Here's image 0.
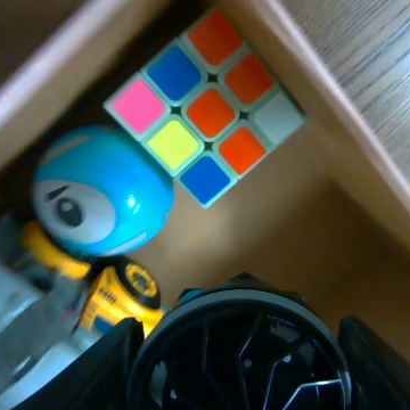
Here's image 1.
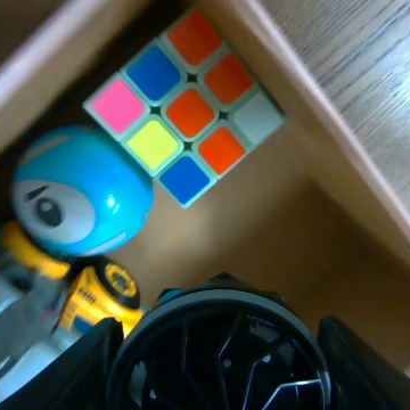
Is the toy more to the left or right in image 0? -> left
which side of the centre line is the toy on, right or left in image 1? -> left
